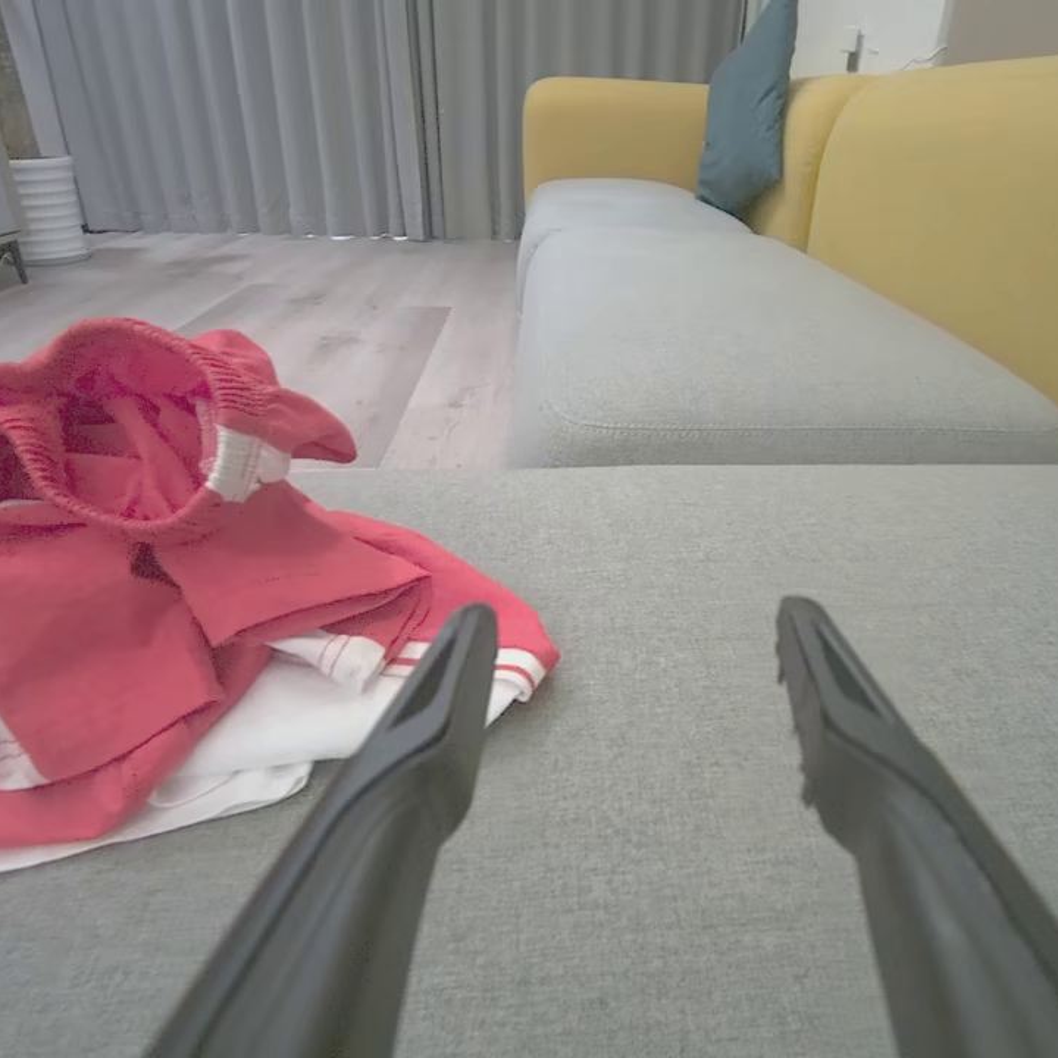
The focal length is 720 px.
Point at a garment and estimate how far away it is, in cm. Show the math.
Position in the image: (103, 588)
Edges: (30, 357), (193, 823)
Size in the image = √((193 - 30)² + (823 - 357)²) = 494 px
Real size ≈ 15.5 cm
Distance from the camera = focal length × real size / size in the image = 720 × 15.5 / 494 = 22.6 cm
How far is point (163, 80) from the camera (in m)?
3.072
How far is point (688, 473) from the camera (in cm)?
47.3
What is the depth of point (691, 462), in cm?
64.9
